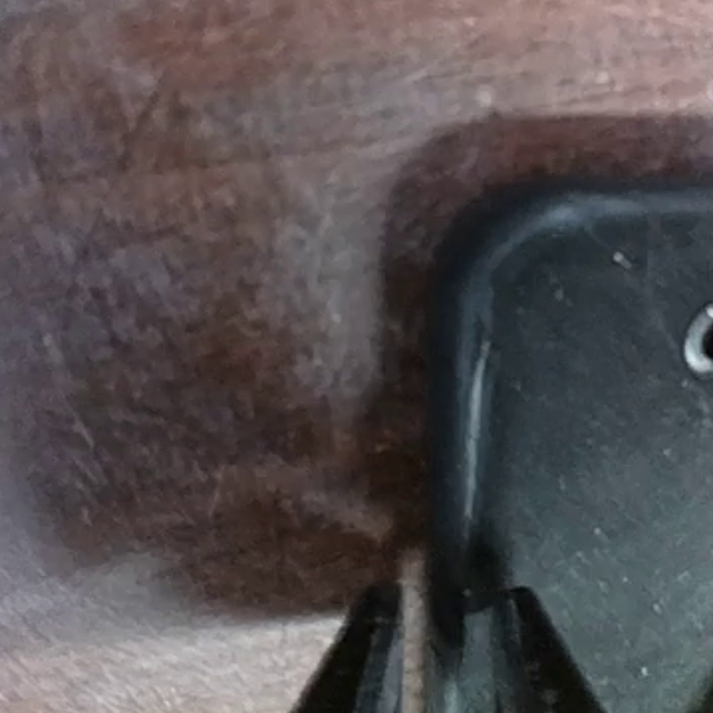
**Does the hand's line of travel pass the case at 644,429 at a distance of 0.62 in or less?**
No

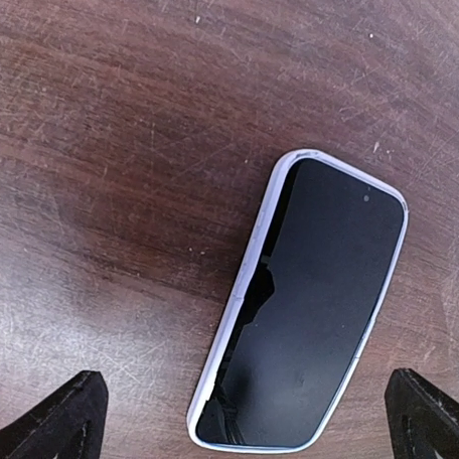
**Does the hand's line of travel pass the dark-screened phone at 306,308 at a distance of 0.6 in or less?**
No

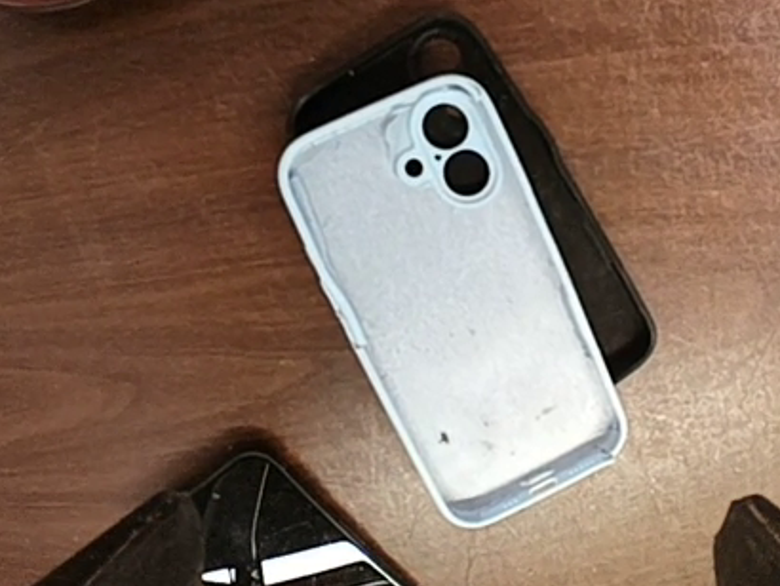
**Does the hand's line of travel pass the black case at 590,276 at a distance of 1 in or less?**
No

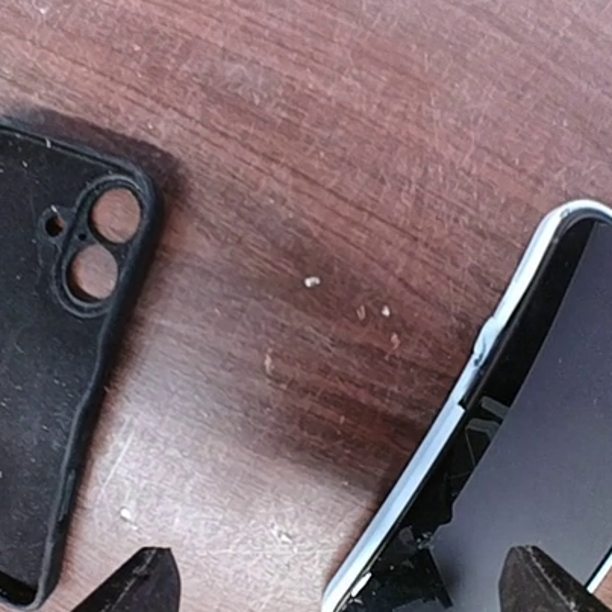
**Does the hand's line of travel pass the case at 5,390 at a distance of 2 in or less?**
No

